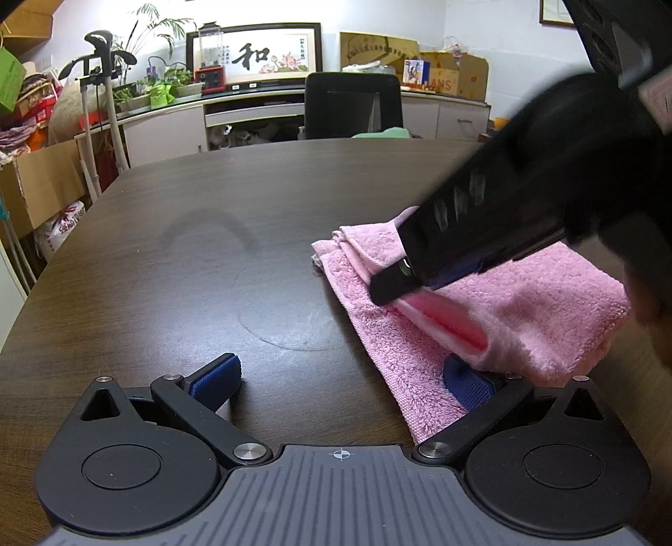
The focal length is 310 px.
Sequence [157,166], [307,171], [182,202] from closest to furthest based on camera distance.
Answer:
[182,202] → [307,171] → [157,166]

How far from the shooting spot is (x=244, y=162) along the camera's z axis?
43.4 cm

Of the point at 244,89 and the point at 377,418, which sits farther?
the point at 244,89

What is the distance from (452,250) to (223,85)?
5.860 feet

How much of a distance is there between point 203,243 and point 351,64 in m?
2.021

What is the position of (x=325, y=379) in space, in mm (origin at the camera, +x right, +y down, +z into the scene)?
(-9, 47, 149)

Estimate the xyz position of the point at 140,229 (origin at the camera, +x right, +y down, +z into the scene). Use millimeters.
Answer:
(-209, -56, 268)

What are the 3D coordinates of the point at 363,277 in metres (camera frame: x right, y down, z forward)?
(0.012, -0.004, 0.186)

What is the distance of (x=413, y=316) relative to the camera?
0.510 feet

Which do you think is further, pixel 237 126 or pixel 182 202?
pixel 237 126

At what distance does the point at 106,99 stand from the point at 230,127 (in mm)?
627

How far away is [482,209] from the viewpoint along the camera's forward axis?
0.075 m

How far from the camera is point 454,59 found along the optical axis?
56.53 inches

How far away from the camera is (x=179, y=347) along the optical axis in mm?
158

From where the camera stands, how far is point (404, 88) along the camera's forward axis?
4.819ft

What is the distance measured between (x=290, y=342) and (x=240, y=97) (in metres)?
1.429

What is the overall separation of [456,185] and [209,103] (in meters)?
1.535

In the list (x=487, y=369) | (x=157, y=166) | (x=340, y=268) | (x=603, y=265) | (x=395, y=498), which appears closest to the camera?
(x=395, y=498)

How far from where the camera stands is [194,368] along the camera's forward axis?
0.148 meters

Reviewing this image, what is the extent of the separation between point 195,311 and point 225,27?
2.042 metres

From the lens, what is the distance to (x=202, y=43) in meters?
1.219

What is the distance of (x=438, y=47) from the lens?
1.752m
